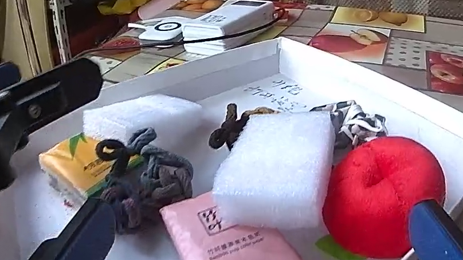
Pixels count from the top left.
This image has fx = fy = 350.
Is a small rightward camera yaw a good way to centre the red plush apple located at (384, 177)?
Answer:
yes
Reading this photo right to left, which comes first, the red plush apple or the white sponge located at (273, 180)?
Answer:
the red plush apple
